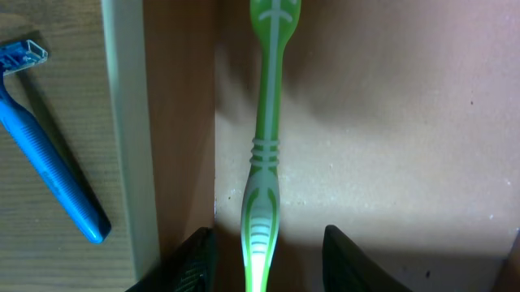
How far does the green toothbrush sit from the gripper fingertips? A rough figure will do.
9 mm
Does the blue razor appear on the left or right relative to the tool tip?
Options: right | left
left
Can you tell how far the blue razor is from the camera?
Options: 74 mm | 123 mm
123 mm
